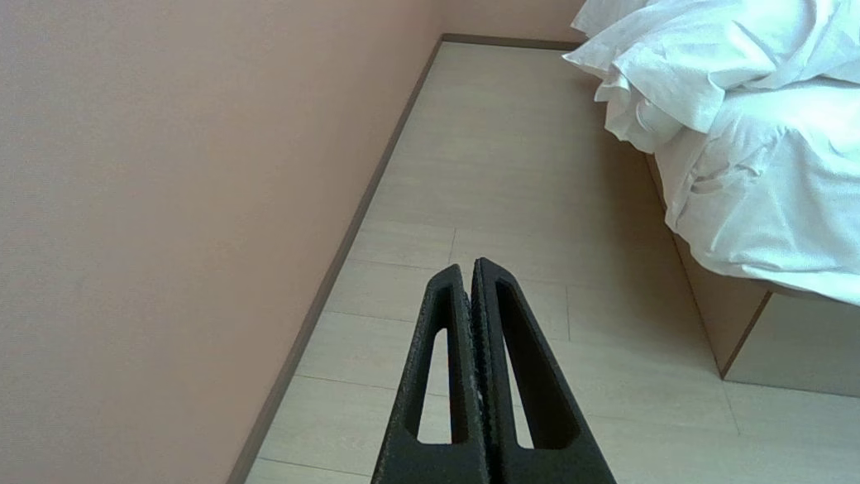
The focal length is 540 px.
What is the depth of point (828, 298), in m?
0.834
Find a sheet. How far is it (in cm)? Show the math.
Position in the image: (807, 189)
Edge pixels: (802, 83), (802, 289)
Apparent size = 289 − 83 = 206 px
True size ≈ 30.6 cm
Distance from the camera = focal length × true size ÷ apparent size = 540 × 30.6 ÷ 206 = 80.2 cm
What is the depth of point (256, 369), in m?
0.920
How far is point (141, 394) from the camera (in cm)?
59.9
